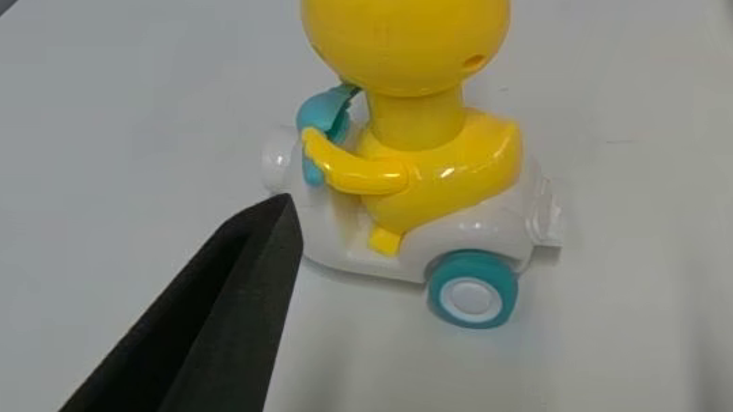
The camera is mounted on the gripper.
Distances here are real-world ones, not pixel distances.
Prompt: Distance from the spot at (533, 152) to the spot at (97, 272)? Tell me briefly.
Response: 14.9 centimetres or so.

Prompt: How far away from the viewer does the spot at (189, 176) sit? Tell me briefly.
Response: 33.0 centimetres, roughly.

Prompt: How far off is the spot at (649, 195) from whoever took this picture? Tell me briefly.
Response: Maybe 29.2 centimetres.

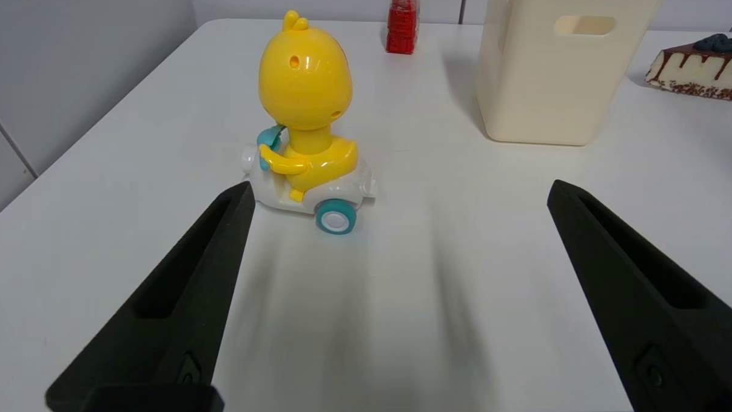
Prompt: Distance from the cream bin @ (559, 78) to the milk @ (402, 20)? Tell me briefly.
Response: 23.9 centimetres or so.

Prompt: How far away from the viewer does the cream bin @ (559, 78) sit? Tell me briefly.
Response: 29.1 centimetres, roughly.

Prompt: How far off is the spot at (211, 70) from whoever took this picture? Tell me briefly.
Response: Maybe 44.8 centimetres.

